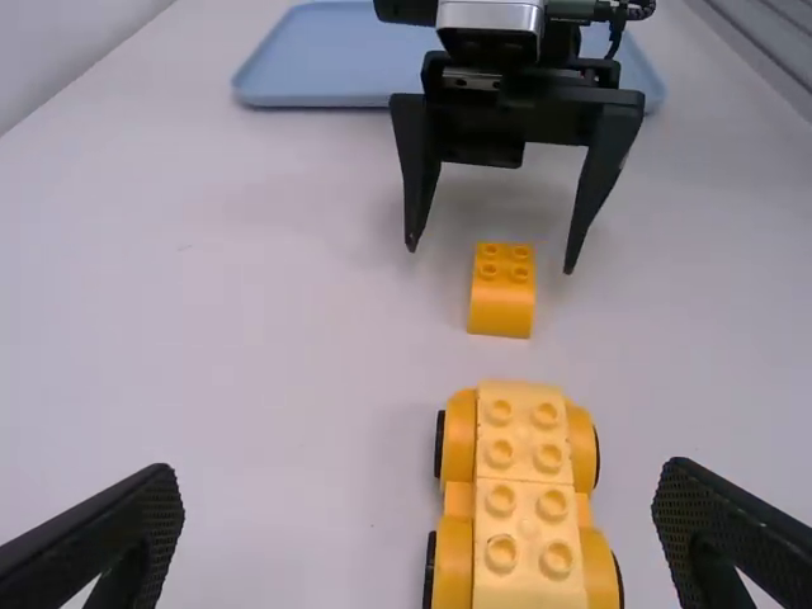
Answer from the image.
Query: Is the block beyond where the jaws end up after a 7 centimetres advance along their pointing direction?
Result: yes
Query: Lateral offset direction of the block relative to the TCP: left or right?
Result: right
